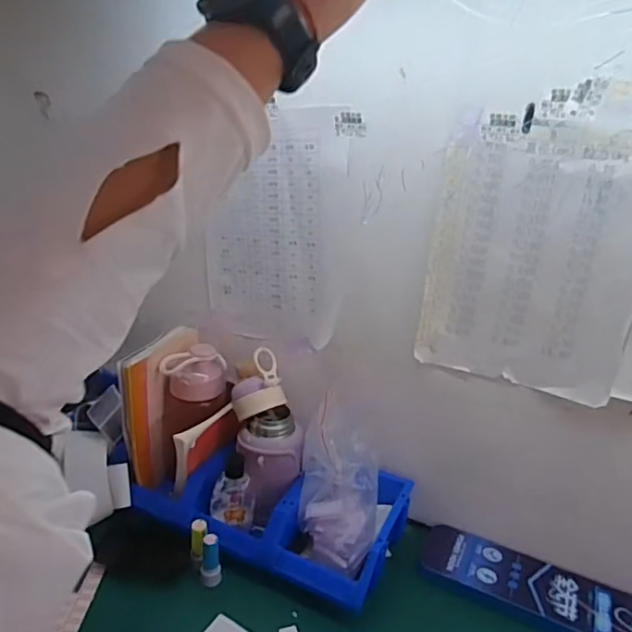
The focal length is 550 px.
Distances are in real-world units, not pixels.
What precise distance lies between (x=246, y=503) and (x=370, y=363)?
23.7 centimetres

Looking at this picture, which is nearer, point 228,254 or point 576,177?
point 576,177

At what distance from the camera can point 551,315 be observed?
0.594m

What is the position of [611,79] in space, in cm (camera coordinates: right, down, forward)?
(27.1, -21.8, 52.2)

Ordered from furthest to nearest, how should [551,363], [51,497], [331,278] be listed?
[331,278] → [551,363] → [51,497]

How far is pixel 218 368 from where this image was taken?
0.751 m

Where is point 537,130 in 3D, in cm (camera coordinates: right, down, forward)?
(21.8, -18.3, 55.7)

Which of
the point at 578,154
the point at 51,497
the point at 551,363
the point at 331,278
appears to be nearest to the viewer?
the point at 51,497

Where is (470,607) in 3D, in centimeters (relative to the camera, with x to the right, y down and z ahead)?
(17.1, 32.4, 61.3)

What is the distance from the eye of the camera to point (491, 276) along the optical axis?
0.610m

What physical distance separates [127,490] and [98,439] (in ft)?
0.249

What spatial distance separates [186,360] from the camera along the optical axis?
72.9cm

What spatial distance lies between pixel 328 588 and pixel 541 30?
598mm

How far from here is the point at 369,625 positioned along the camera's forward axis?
59.2cm

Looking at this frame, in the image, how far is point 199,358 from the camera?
0.734 metres

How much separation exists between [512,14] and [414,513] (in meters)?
0.600

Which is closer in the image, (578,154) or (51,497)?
(51,497)

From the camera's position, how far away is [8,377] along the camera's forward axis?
0.197m

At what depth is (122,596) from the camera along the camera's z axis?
0.603m

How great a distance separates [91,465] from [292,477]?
256mm

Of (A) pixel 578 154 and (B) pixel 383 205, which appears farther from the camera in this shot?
(B) pixel 383 205

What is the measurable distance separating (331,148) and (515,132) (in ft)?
0.660

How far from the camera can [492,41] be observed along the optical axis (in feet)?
1.778
